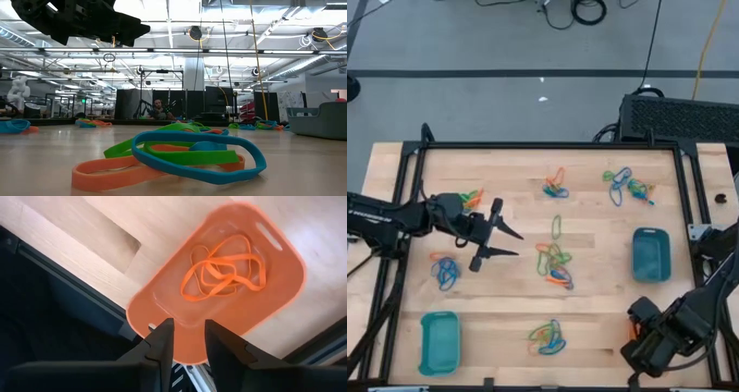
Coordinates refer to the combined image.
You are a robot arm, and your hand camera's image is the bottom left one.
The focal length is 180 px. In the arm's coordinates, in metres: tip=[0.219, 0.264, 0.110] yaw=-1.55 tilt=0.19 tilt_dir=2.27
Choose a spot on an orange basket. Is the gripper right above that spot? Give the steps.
Orange basket: at (282, 261)
Spot straight below the gripper: (197, 269)
Offset right in the image: about 0.075 m
Offset up in the image: about 0.022 m
Image right, in the arm's axes = (cos(yaw), sin(yaw)) = (cos(-1.55), sin(-1.55)) = (0.021, -1.000)
Image up, in the arm's axes = (-sin(yaw), cos(yaw)) = (1.000, 0.021)
Move = offset right * image right + offset up * image up = 0.075 * (0.021, -1.000) + 0.022 * (1.000, 0.021) = (0.024, -0.075) m
Goal = tip + move = (0.219, 0.264) + (0.024, -0.075) = (0.243, 0.189) m
Distance to move = sqrt(0.024^2 + (-0.075)^2) = 0.079 m
Lined up (within 0.02 m)? 0.079 >= 0.02, so no
